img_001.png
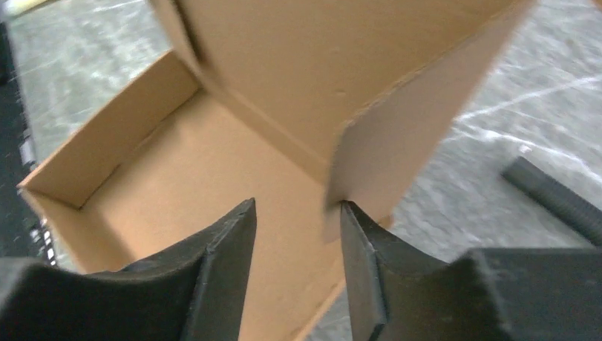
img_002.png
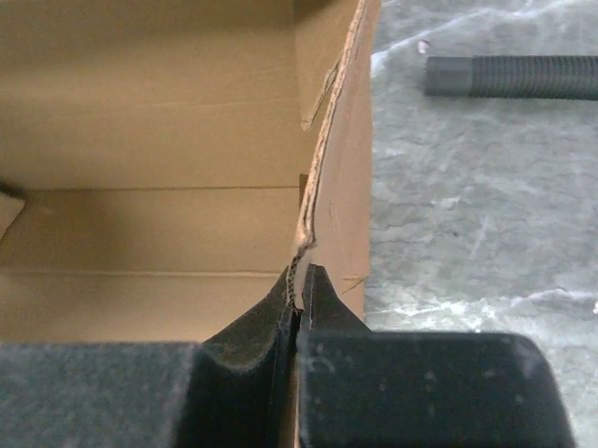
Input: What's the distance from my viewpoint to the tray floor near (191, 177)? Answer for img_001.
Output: around 333 mm
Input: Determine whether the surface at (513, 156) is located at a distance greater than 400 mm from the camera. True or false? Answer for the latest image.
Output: false
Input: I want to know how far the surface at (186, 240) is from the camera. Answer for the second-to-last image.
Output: around 93 mm
